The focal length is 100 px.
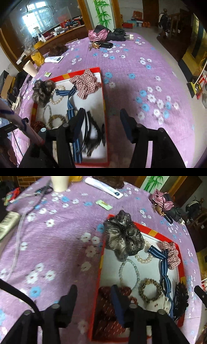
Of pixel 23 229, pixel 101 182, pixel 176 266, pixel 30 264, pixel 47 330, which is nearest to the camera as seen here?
pixel 47 330

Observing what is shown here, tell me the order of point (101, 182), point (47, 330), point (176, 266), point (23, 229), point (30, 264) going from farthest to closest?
point (101, 182)
point (176, 266)
point (23, 229)
point (30, 264)
point (47, 330)

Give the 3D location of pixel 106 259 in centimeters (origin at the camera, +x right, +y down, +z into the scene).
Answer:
(0.7, -0.2, 20.5)

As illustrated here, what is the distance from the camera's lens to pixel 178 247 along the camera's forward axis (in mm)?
267

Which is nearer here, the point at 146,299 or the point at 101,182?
the point at 146,299

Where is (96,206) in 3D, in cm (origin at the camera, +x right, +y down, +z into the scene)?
(-1.9, -16.1, 26.5)

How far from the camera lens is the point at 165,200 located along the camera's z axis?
34.4 cm

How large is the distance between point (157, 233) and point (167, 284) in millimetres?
145

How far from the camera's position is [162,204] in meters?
0.37

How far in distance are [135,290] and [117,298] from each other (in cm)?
11.6

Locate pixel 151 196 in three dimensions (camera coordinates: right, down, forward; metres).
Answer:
(0.255, -0.328, 0.385)

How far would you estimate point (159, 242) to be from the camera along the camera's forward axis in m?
0.27

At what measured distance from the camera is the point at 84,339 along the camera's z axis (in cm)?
13.4

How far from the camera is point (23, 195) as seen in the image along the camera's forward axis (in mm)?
216

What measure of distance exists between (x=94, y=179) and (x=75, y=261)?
0.35 m

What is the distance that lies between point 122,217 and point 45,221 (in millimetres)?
183

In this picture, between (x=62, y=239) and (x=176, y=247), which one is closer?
(x=62, y=239)

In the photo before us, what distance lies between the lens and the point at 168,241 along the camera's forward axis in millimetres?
266

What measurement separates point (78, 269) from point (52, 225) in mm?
125

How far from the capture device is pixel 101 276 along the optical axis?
0.19 metres

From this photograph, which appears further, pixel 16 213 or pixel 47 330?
pixel 16 213

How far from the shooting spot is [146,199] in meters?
0.39

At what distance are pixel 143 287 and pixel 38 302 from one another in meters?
0.21
